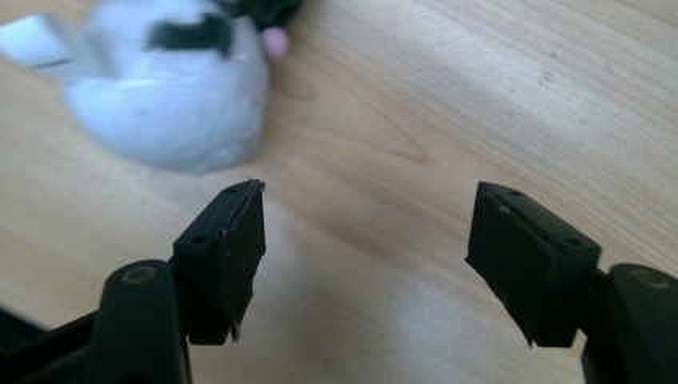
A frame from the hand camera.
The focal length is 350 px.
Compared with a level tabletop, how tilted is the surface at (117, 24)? 15 degrees
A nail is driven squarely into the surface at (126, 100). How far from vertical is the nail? 15 degrees
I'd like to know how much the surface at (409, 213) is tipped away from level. 0 degrees
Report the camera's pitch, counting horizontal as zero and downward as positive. 83 degrees
